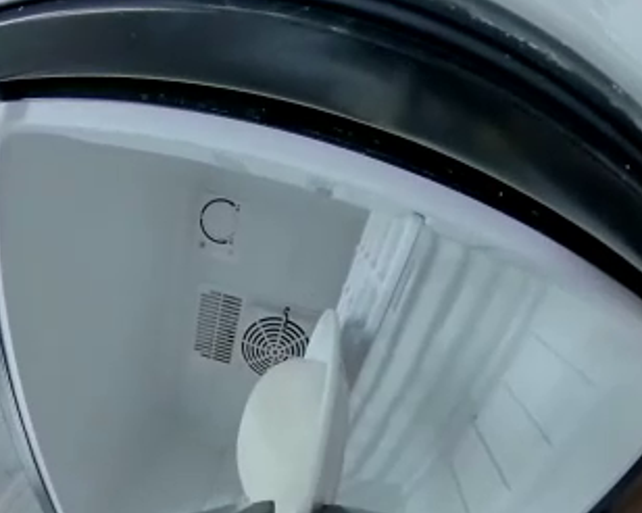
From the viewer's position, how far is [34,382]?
14.7 cm

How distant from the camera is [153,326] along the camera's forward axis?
307 mm

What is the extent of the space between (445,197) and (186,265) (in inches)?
11.49

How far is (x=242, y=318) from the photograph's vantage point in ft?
1.132

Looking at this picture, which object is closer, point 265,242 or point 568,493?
point 568,493

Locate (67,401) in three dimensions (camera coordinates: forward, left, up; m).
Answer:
(0.179, 0.193, -0.096)

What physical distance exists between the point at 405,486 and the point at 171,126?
496mm

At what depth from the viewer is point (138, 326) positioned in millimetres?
275

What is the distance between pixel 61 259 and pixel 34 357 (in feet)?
0.211

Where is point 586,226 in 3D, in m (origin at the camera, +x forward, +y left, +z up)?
(0.088, -0.084, 0.015)

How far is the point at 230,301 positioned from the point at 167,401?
174mm

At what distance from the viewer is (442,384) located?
1.161 ft

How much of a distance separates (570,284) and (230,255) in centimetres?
29.3

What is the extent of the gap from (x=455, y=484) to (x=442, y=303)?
8.53 inches

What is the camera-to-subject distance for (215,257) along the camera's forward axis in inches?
13.09

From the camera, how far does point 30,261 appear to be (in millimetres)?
141

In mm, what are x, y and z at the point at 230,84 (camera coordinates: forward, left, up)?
(84, 23, 47)

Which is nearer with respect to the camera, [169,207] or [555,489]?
[555,489]

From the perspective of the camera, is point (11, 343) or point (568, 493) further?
point (568, 493)

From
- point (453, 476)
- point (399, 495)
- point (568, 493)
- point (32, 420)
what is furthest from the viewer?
point (399, 495)

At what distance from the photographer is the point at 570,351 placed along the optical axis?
23.6 cm

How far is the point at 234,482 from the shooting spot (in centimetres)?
31.5

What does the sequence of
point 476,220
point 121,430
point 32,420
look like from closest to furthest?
point 476,220, point 32,420, point 121,430
